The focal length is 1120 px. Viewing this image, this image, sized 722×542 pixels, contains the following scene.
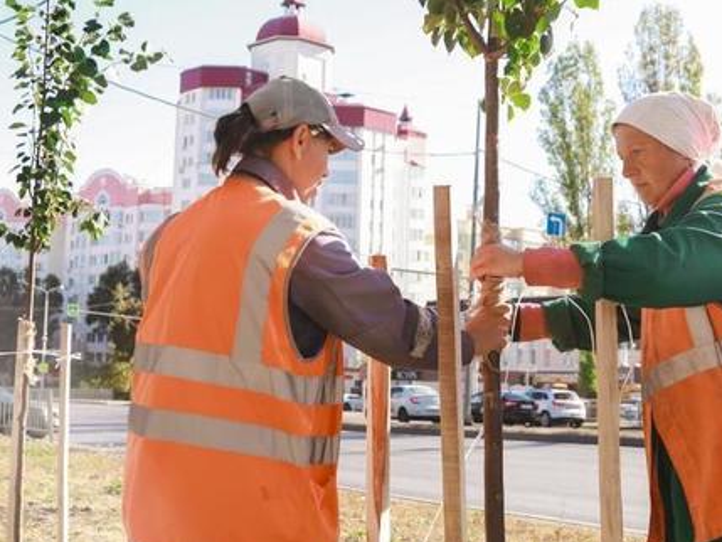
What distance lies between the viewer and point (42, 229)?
7523 millimetres

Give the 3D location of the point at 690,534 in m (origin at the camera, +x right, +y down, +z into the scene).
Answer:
(0.85, 0.68, 2.90)

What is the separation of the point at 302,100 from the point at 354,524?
820 cm

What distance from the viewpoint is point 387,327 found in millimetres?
2515

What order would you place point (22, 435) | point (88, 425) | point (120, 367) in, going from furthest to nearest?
1. point (120, 367)
2. point (88, 425)
3. point (22, 435)

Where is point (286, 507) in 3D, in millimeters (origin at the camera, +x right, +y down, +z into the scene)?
(-160, 511, 2465)

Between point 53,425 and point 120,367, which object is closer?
point 53,425

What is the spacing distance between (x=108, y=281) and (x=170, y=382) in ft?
238

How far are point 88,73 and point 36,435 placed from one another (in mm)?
18418

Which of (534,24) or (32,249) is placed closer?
(534,24)

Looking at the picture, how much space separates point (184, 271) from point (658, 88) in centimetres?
3133

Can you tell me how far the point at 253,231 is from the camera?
2503 millimetres

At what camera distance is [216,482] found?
2458mm

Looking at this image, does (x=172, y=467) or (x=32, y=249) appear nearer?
(x=172, y=467)

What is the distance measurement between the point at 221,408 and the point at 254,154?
0.66 meters

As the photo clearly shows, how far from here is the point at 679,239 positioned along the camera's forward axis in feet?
8.36

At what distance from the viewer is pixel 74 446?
22217mm

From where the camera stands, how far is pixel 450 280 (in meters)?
2.71

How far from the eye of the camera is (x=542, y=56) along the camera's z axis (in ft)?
11.5

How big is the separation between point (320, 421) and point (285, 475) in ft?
0.49

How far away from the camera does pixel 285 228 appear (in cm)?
249

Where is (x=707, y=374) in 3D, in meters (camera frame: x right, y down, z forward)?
(0.86, 0.26, 2.75)

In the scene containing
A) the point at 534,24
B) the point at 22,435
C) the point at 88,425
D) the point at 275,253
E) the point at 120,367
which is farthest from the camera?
the point at 120,367
